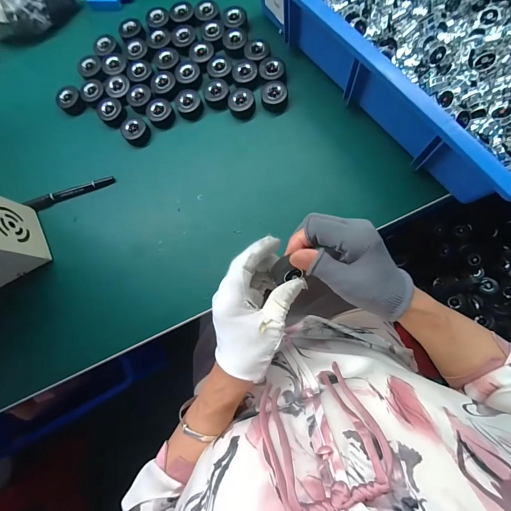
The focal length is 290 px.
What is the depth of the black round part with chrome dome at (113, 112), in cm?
42.3
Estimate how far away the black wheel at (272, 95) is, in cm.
40.4
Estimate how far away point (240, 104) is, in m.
0.398
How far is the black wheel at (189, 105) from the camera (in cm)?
41.6
